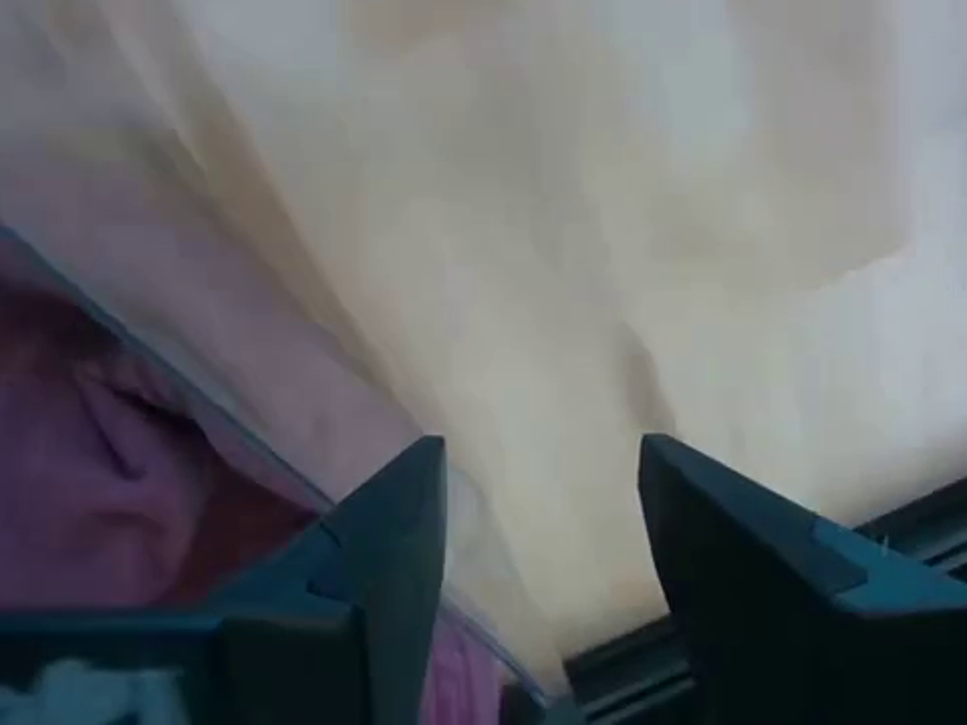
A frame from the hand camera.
To line the gripper up with the maroon hat near [37, 464], it needs to move 5 inches left.
The forward offset of the maroon hat near [37, 464] from the gripper's fingertips along the gripper's axis is 2 inches.
